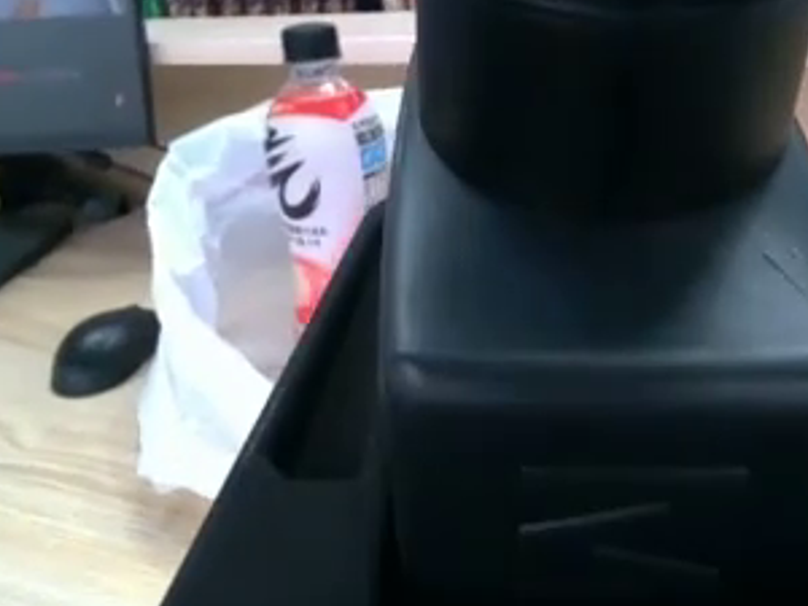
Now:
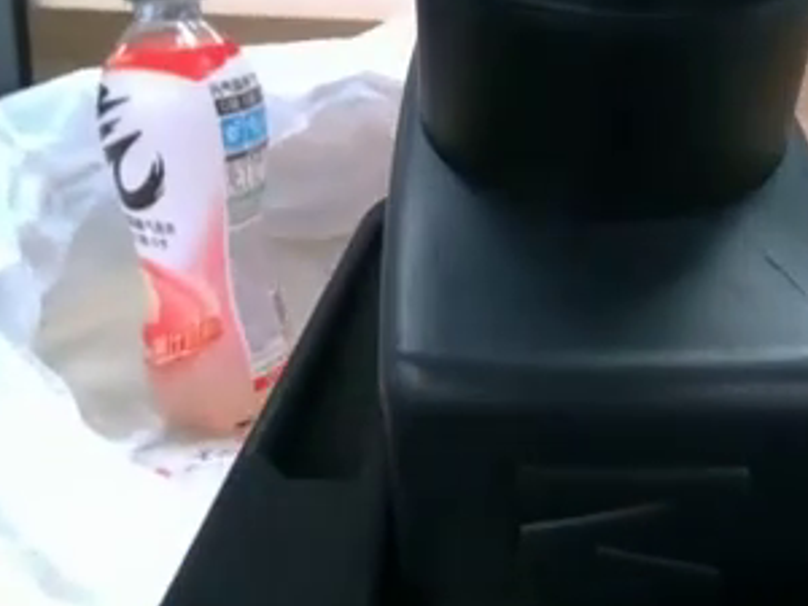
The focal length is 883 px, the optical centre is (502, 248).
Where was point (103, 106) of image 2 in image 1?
[271, 143]
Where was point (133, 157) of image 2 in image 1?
[296, 180]
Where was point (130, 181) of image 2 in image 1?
[292, 198]
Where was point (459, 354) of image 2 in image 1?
on the gripper
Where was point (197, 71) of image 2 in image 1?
[341, 113]
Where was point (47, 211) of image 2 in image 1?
[209, 225]
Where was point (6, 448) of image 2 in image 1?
[229, 393]
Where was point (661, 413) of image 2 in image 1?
on the gripper
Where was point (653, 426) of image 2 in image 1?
on the gripper
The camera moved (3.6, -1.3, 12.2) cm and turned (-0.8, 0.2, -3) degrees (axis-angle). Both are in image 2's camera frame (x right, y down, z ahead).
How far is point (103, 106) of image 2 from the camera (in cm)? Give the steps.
In image 1: (271, 143)
Lens distortion: small
Corrected for the turn = (271, 143) rotated by (0.8, -0.2, 3) degrees = (273, 118)
Disparity in x = 273 - 103 = 170 px
Pixels from centre = 273 - 502 = -229 px
Depth = (focal length · move right - pixels from centre · move ahead) / disparity = (883 · 3.6 - (-229) · 12.2) / 170 = (3178.8 - (-2793.8)) / 170 = 5972.6 / 170 = 35.1 cm
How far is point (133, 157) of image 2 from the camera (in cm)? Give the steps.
In image 1: (296, 180)
Lens distortion: small
Corrected for the turn = (296, 180) rotated by (0.8, -0.2, 3) degrees = (297, 157)
Disparity in x = 297 - 133 = 164 px
Pixels from centre = 297 - 502 = -205 px
Depth = (focal length · move right - pixels from centre · move ahead) / disparity = (883 · 3.6 - (-205) · 12.2) / 164 = (3178.8 - (-2501)) / 164 = 5679.8 / 164 = 34.6 cm
